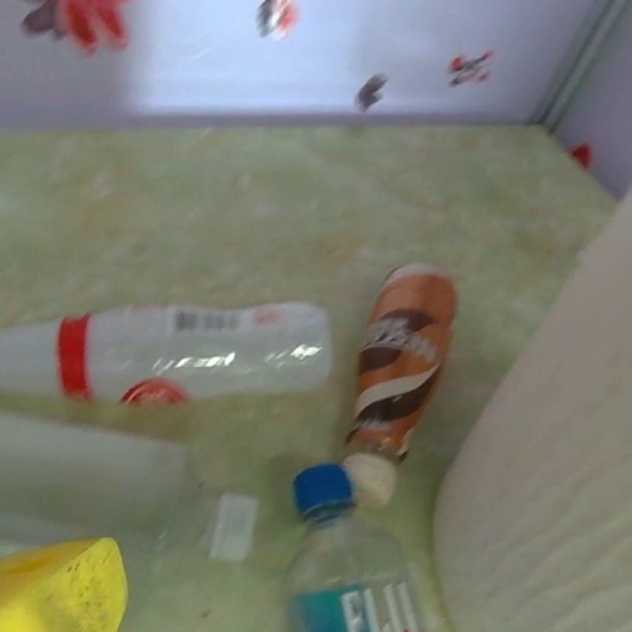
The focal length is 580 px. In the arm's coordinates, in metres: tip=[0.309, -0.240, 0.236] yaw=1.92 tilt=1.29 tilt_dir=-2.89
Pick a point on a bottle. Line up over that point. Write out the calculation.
Bottle: at (357, 622)
Where the gripper would land: below the picture
Gap right in the picture ≈ 0.038 m
Gap up in the picture ≈ 0.043 m
Picture right, in the arm's axes = (cos(yaw), sin(yaw)) = (cos(1.92), sin(1.92)) = (-0.342, 0.940)
Picture up, in the arm's axes = (-sin(yaw), cos(yaw)) = (-0.940, -0.342)
Move = gap right * picture right + gap up * picture up = 0.038 * (-0.342, 0.940) + 0.043 * (-0.940, -0.342) = (-0.053, 0.021) m
Target = tip + move = (0.309, -0.240) + (-0.053, 0.021) = (0.256, -0.219) m
Length of the move = sqrt((-0.053)^2 + 0.021^2) = 0.057 m
Lined up before the move (within 0.02 m)? 0.057 >= 0.02, so no
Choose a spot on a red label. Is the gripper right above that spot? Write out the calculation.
Red label: at (153, 391)
Where the gripper would land: below the picture
Gap right in the picture ≈ -0.078 m
Gap up in the picture ≈ 0.152 m
Picture right, in the arm's axes = (cos(yaw), sin(yaw)) = (cos(1.92), sin(1.92)) = (-0.342, 0.940)
Picture up, in the arm's axes = (-sin(yaw), cos(yaw)) = (-0.940, -0.342)
Move = gap right * picture right + gap up * picture up = -0.078 * (-0.342, 0.940) + 0.152 * (-0.940, -0.342) = (-0.116, -0.125) m
Target = tip + move = (0.309, -0.240) + (-0.116, -0.125) = (0.193, -0.365) m
Length of the move = sqrt((-0.116)^2 + (-0.125)^2) = 0.171 m
Lined up (within 0.02 m)? 0.171 >= 0.02, so no
